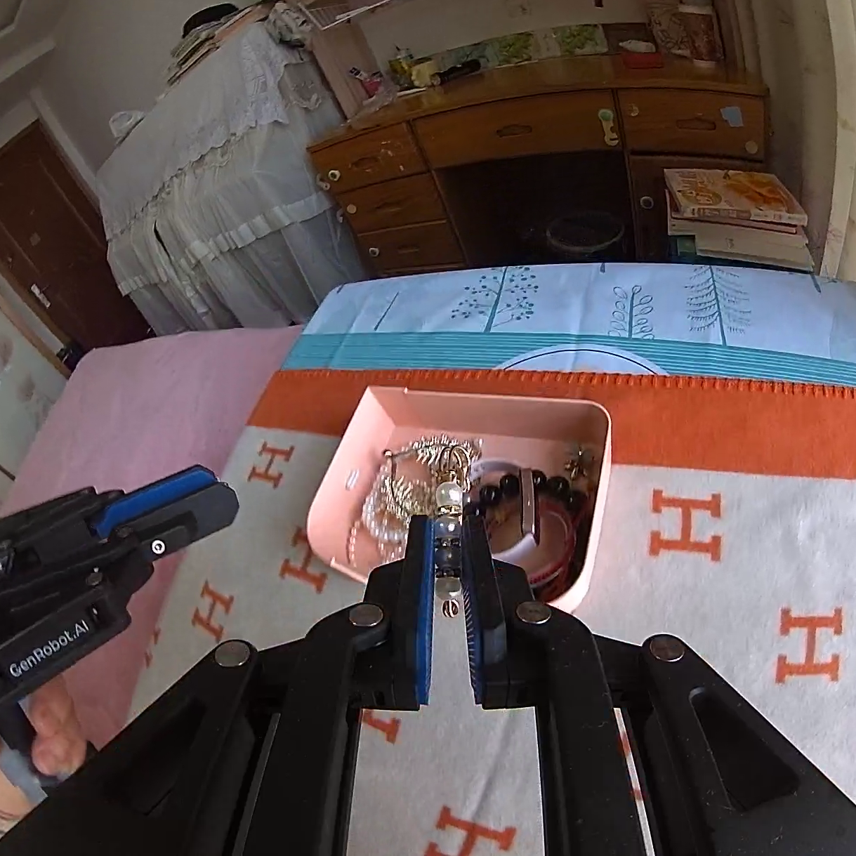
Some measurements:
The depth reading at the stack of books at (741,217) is 52.7 cm.
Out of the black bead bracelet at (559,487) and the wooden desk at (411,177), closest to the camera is the black bead bracelet.
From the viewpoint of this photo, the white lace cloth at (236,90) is 93.5 cm away.
